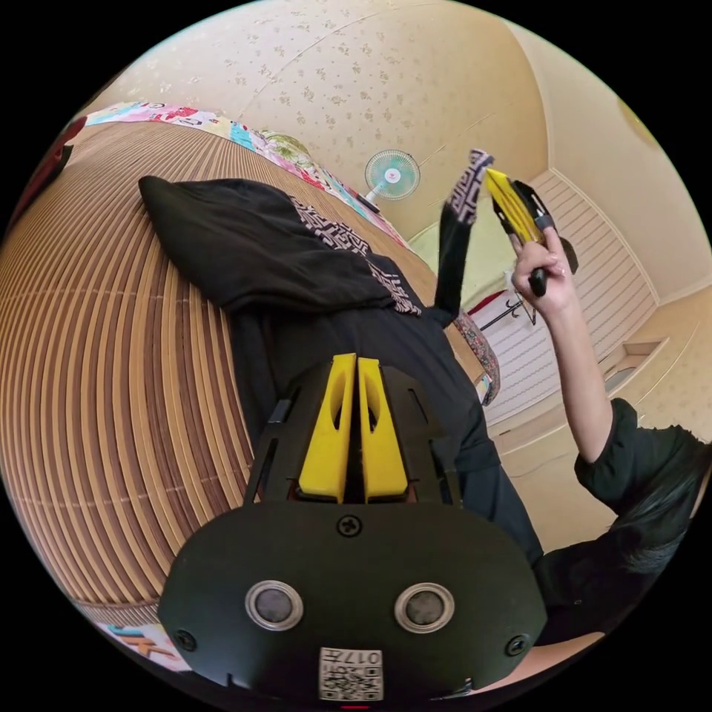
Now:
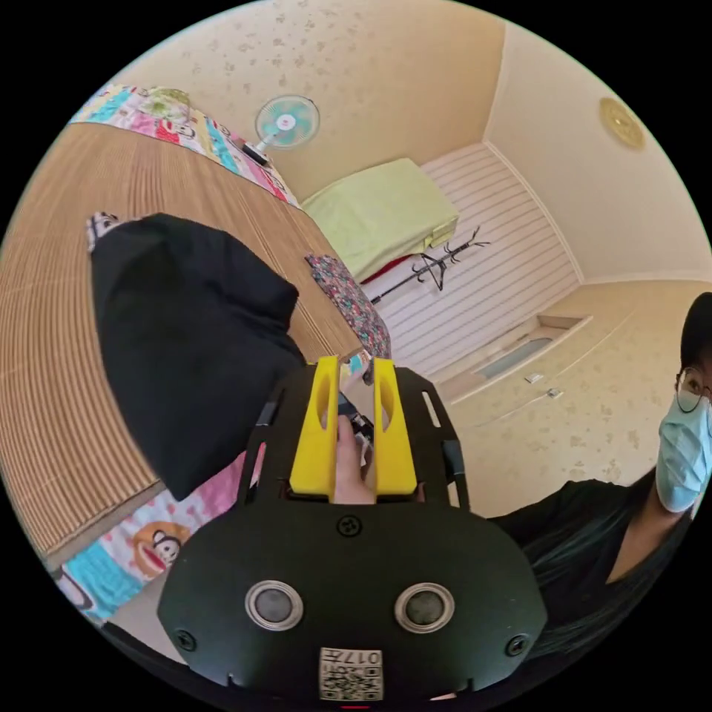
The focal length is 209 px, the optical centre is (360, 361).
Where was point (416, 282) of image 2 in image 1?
[510, 318]
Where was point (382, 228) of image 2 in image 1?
[477, 266]
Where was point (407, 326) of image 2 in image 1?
[507, 358]
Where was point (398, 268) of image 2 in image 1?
[493, 304]
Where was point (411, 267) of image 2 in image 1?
[505, 302]
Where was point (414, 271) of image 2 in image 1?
[508, 307]
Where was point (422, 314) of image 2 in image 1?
[517, 348]
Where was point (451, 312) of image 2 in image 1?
[544, 346]
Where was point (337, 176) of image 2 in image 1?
[432, 219]
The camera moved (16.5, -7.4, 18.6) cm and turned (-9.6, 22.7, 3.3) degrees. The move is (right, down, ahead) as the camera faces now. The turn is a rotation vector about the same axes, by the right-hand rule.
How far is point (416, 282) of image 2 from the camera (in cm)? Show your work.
Match in image 1: (510, 318)
Lens distortion: too large to triangulate
Estimated depth ~ 217.5 cm
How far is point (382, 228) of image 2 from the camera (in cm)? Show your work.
Match in image 1: (477, 266)
Lens distortion: too large to triangulate
Estimated depth ~ 170.7 cm
